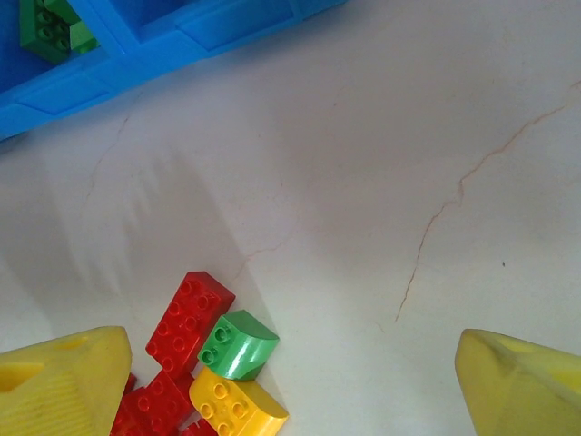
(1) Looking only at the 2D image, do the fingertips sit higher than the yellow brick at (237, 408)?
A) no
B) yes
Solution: B
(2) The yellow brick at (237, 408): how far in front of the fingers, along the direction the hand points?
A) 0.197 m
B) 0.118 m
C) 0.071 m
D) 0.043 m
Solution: C
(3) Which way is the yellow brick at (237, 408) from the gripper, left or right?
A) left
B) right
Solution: A
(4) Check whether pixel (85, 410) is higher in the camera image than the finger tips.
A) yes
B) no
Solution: B
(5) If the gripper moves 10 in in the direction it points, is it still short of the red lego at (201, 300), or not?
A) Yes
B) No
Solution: B
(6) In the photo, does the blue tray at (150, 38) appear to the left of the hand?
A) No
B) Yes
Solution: B
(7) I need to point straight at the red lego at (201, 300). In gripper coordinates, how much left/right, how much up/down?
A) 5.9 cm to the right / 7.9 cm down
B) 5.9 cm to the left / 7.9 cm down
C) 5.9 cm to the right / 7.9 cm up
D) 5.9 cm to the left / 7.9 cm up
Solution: B
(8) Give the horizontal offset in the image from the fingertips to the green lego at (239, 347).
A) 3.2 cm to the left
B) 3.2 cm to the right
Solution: A
